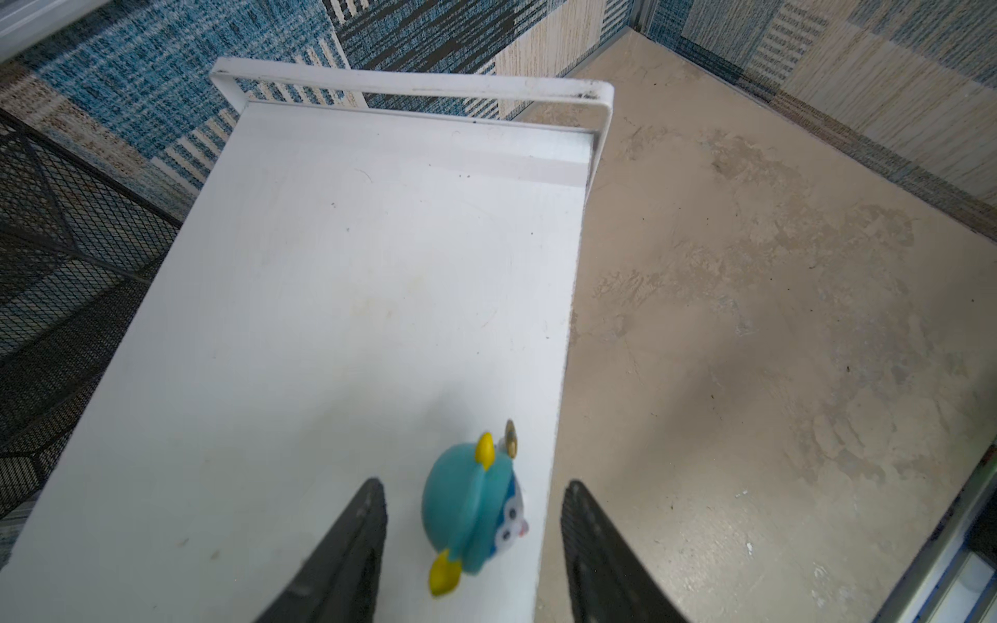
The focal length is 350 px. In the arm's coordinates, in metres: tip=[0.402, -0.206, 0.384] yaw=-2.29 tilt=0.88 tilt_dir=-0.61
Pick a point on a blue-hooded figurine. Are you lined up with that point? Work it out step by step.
Blue-hooded figurine: at (474, 518)
Going straight down, the gripper lands at: (475, 502)
Gap right in the image ≈ 0.001 m
Gap up in the image ≈ -0.002 m
Image right, in the arm's axes = (cos(yaw), sin(yaw)) = (cos(-2.29), sin(-2.29)) = (-0.659, -0.752)
Image up, in the arm's axes = (-sin(yaw), cos(yaw)) = (0.752, -0.659)
Move = gap right · image right + gap up · image up = 0.001 · (-0.659, -0.752) + (-0.002) · (0.752, -0.659) = (-0.002, 0.001) m
Goal = tip + move = (0.402, -0.206) + (-0.002, 0.001) = (0.400, -0.205) m
Length of the move = √((-0.002)² + 0.001²) = 0.002 m
Lined up (within 0.02 m)? 0.002 < 0.02, so yes
